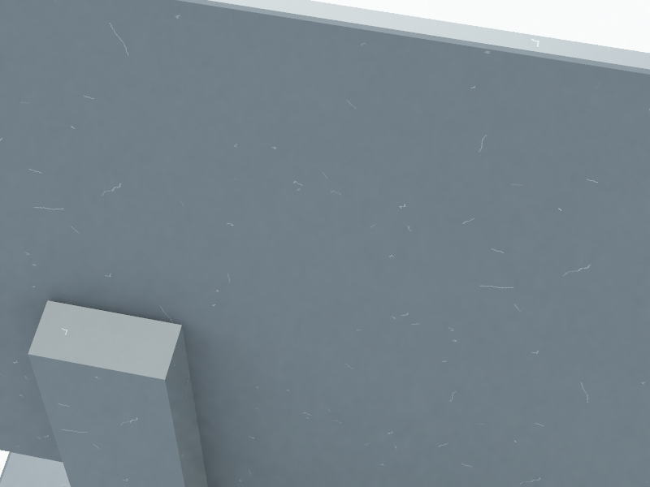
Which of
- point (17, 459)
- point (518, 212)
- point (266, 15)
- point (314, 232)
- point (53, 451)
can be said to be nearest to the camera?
point (266, 15)

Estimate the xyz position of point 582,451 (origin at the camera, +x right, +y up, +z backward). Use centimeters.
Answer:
(10.4, -8.4, -65.2)

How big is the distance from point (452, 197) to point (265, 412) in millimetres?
190

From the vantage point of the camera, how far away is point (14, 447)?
77.0 cm

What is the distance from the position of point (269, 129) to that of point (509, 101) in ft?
0.268

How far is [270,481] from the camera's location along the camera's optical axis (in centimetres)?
73.9

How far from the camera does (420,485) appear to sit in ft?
2.328

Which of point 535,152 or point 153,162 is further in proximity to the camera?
point 153,162

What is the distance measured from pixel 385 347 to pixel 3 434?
0.230 meters

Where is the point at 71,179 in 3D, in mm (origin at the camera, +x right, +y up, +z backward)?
(-89, 22, -568)

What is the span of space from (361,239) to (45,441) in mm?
261

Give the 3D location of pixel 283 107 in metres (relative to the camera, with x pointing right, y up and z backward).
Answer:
(-0.013, 0.043, -0.508)

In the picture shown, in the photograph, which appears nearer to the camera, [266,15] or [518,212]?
[266,15]

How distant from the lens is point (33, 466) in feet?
2.948

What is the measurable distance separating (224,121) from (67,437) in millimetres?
217

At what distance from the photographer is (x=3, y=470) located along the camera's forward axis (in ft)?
2.948

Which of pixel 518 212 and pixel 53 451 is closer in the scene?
pixel 518 212

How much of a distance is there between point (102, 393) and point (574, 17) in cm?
177.6

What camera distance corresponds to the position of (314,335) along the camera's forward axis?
24.47 inches

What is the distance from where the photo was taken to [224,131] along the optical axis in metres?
0.525

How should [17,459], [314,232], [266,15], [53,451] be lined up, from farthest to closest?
[17,459]
[53,451]
[314,232]
[266,15]

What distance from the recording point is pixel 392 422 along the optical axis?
667 mm

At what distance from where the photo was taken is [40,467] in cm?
89.8
